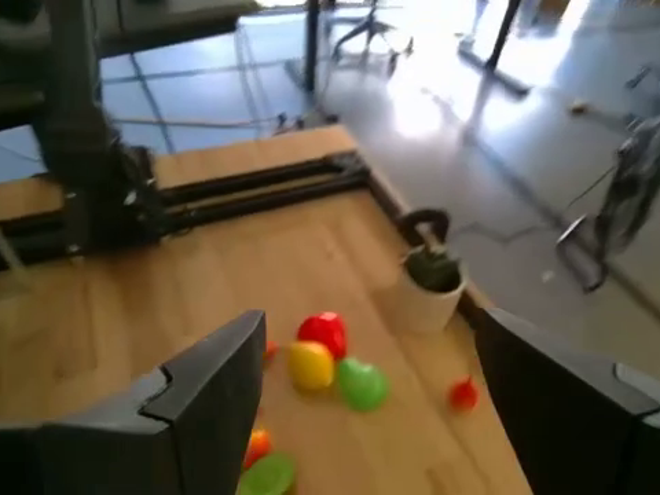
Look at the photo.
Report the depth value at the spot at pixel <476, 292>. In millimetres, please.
560 millimetres, roughly.
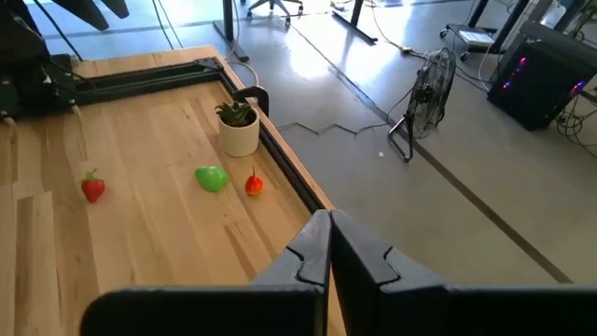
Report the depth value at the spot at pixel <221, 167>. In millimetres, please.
565 millimetres, roughly.
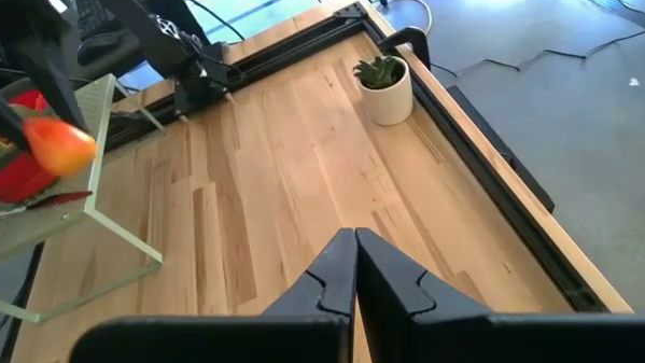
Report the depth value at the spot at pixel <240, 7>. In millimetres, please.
3022 millimetres, roughly.
